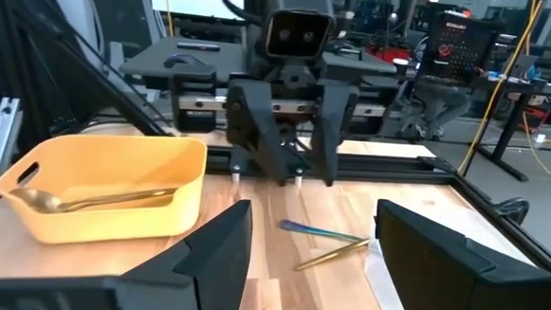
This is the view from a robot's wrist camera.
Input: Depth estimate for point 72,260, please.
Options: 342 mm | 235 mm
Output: 342 mm
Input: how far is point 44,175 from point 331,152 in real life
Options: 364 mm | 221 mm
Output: 364 mm
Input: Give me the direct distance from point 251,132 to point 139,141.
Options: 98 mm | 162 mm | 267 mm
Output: 267 mm
